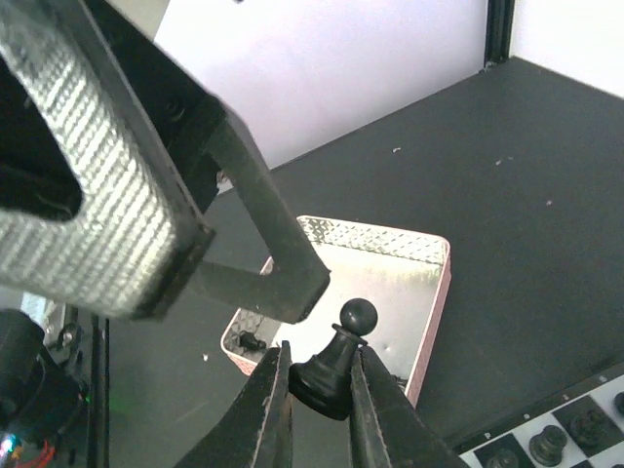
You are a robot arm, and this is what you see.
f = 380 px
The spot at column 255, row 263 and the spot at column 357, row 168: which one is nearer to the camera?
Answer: the spot at column 255, row 263
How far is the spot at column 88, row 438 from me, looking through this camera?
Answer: 14.2 in
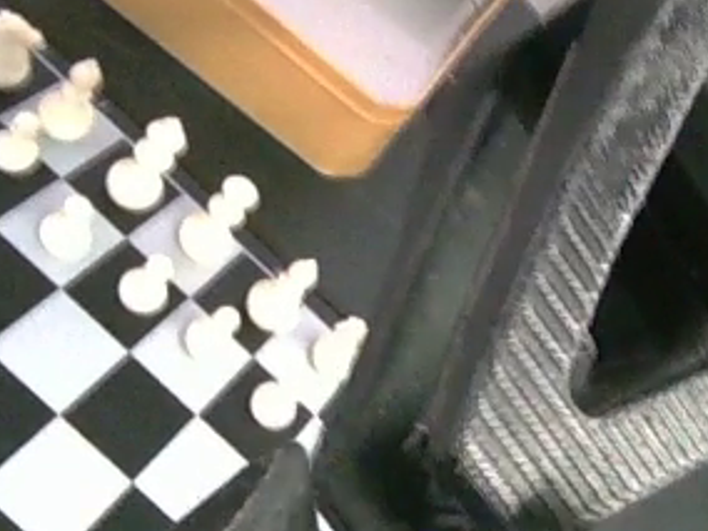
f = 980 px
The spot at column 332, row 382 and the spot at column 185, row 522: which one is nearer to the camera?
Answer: the spot at column 185, row 522
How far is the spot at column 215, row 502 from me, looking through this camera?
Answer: 3.4 in
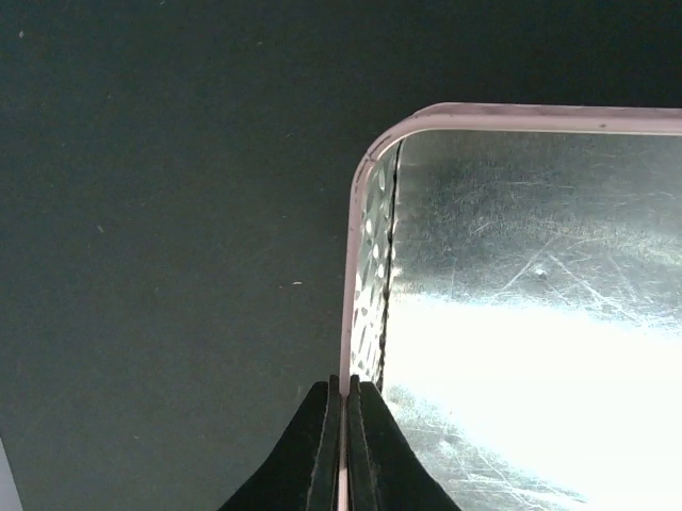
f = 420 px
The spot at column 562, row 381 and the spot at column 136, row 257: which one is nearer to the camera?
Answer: the spot at column 562, row 381
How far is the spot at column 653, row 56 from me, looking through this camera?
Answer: 3.6 in
